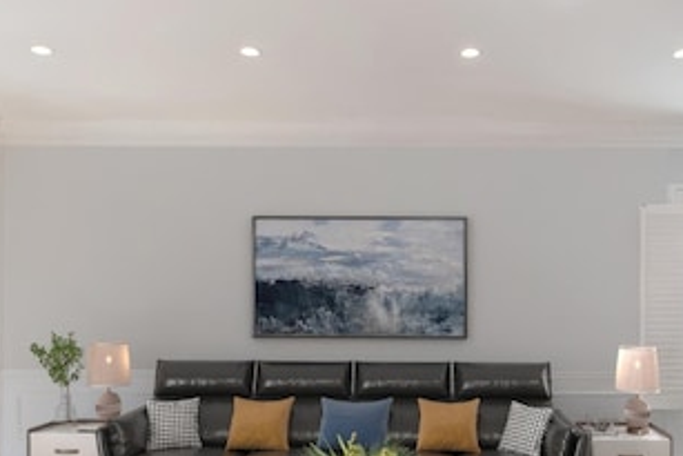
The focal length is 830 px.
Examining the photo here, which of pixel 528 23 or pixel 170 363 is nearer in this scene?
pixel 528 23

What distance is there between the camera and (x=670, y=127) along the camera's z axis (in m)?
6.17

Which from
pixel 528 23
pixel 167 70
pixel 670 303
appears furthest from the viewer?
pixel 670 303

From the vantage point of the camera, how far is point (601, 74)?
4947 millimetres

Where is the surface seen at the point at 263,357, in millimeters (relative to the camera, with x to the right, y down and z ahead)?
(-590, 993, 6299)

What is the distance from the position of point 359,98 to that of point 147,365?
2.59 m

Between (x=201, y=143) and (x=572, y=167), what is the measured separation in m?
2.83

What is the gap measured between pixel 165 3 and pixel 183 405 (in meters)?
2.82

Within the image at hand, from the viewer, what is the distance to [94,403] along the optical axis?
633 centimetres

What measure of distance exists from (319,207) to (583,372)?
7.77ft

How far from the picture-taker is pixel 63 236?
6.48 metres

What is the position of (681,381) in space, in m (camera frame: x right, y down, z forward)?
(2.57, 1.16, 6.03)

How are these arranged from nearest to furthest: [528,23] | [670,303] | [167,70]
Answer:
[528,23], [167,70], [670,303]

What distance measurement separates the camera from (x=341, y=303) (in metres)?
6.26

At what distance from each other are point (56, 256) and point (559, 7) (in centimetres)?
427

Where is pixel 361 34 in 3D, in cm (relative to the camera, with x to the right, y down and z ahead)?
(11, -98, 436)

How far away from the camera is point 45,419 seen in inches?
250

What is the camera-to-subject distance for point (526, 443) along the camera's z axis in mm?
5262

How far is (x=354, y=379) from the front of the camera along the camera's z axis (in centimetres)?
578

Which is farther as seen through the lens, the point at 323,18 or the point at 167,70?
the point at 167,70

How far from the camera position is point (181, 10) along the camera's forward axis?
13.4 feet

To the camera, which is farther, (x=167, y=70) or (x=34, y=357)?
(x=34, y=357)

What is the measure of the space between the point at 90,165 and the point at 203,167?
87 centimetres
